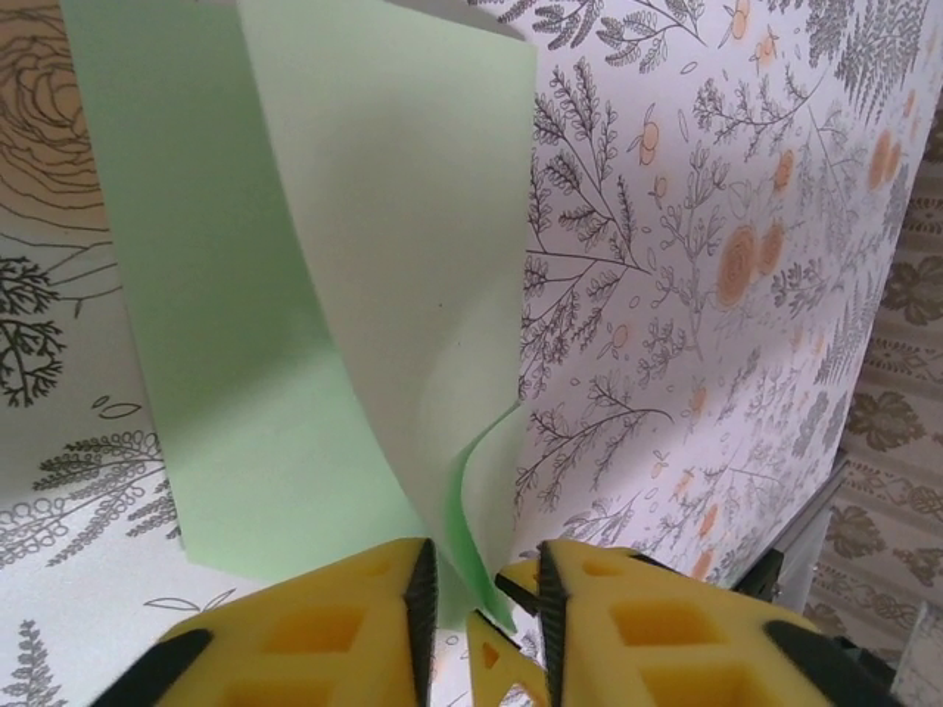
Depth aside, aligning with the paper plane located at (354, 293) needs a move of 2.8 cm left and 2.9 cm up.
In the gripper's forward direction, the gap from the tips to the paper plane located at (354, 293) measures 4.8 cm.
